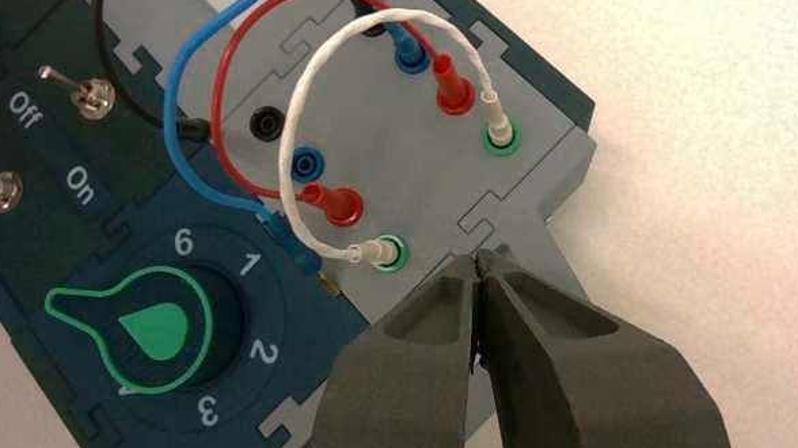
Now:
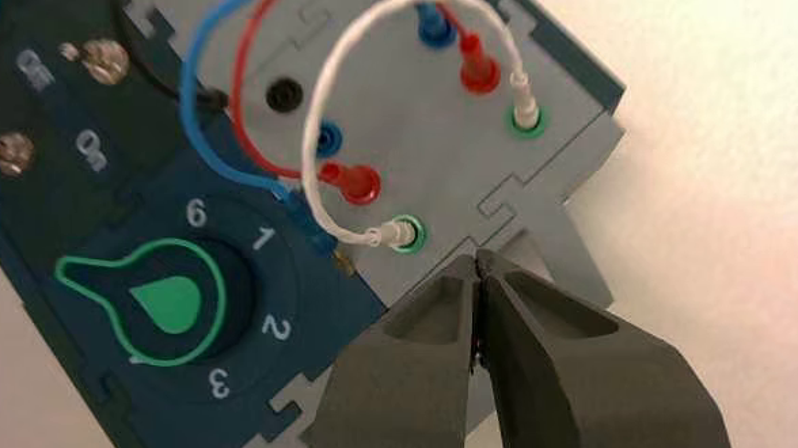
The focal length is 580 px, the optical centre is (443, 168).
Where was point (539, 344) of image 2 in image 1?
on the gripper
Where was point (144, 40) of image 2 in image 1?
[131, 75]
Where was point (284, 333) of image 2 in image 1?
[272, 356]
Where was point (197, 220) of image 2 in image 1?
[184, 249]
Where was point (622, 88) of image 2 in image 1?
[592, 103]
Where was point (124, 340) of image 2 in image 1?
[113, 370]
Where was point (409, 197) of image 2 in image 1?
[391, 217]
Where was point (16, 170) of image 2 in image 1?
[6, 207]
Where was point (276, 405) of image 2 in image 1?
[265, 430]
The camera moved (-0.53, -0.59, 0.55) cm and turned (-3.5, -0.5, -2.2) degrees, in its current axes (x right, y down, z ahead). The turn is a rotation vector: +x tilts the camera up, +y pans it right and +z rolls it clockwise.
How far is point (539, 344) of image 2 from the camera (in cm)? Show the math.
In image 1: it moves with the camera, so can't triangulate
Depth ≈ 8.6 cm
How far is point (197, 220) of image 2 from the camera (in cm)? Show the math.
In image 1: (184, 249)
Lens distortion: small
With the camera's turn undone = (184, 249) rotated by (3.5, 0.5, 2.2) degrees = (189, 203)
Disparity in y = 203 − 220 = -17 px
Pixels from centre = 203 − 168 = 35 px
Depth = (focal length × move down − pixels from centre × move ahead) / disparity = (580 × (-0.59) − 35 × 0.55) / (-17) = (-342.2 − 19.25) / (-17) = -361.45 / (-17) = 21.3 cm
